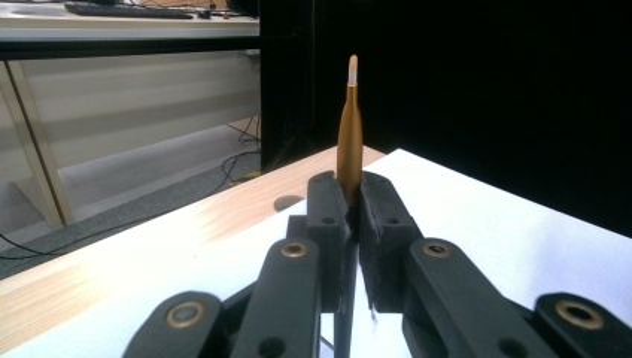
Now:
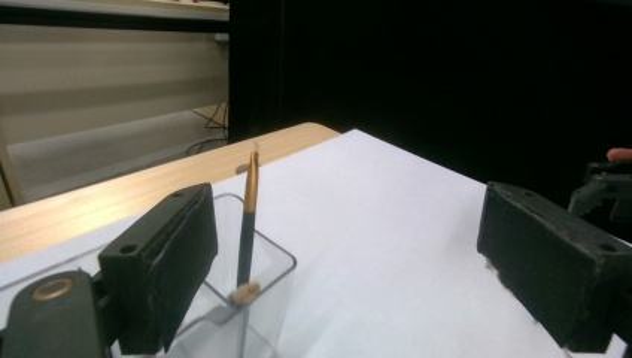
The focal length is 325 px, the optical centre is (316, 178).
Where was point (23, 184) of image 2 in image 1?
[72, 203]
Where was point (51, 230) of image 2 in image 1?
[84, 289]
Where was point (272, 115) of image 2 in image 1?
[304, 127]
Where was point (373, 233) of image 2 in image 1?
hidden
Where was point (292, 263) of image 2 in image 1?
out of view
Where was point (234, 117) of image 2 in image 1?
[267, 131]
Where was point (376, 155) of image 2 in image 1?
[425, 180]
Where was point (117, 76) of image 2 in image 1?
[154, 97]
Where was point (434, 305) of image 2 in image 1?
out of view
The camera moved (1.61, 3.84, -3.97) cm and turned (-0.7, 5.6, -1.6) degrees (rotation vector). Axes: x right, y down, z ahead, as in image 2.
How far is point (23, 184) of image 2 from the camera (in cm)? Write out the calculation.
Match in image 1: (72, 203)
Lens distortion: small
With the camera's turn undone = (72, 203) rotated by (0.7, -5.6, 1.6) degrees = (18, 193)
Disparity in y = 193 - 184 = 9 px, too small to triangulate
Depth ≈ 126.3 cm
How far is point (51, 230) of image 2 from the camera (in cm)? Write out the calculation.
Match in image 1: (84, 289)
Lens distortion: small
With the camera's turn undone = (84, 289) rotated by (0.7, -5.6, 1.6) degrees = (30, 286)
Disparity in y = 286 - 230 = 56 px
Pixels from centre = 286 - 178 = 108 px
Depth = (focal length × move down - pixels from centre × move ahead) / disparity = (325 × 3.84 - 108 × (-3.97)) / 56 = (1248 - (-428.76)) / 56 = 1676.76 / 56 = 29.9 cm
